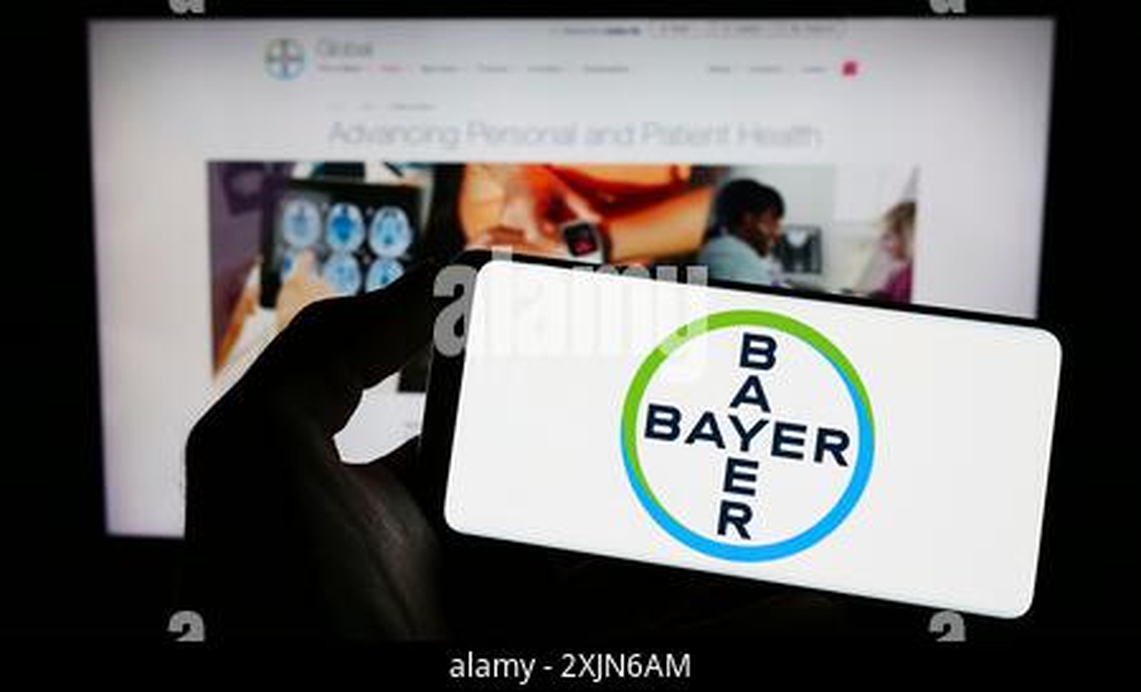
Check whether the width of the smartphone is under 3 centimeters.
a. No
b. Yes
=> a
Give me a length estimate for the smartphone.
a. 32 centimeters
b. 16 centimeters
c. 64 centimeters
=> b
